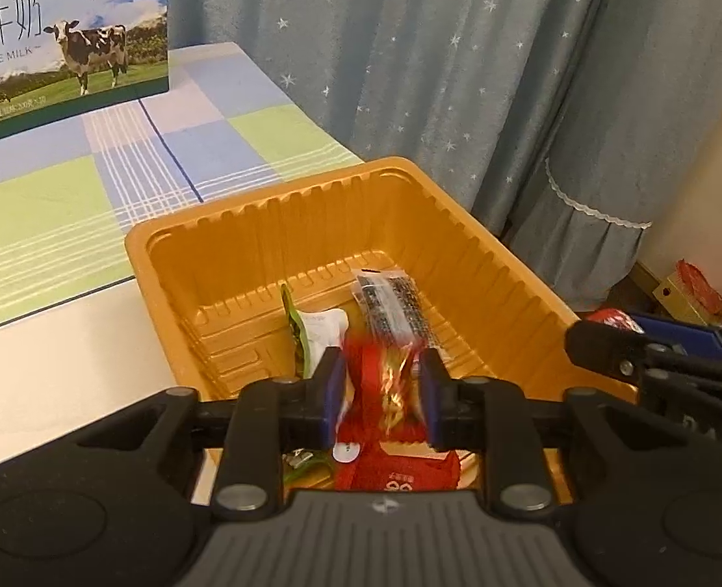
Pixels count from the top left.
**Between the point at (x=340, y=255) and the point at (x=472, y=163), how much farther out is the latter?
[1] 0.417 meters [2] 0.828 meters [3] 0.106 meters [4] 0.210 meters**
2

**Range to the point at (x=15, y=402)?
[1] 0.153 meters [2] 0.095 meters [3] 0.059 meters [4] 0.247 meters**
4

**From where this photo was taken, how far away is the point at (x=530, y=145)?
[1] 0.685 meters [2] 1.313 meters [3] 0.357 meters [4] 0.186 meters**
2

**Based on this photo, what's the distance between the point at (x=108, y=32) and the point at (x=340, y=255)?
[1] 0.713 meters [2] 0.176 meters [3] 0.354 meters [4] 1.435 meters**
3

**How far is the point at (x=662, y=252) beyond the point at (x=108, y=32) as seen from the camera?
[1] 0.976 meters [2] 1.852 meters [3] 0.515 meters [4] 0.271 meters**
1

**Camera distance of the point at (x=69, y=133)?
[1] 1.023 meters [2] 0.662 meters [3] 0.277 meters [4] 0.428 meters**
4

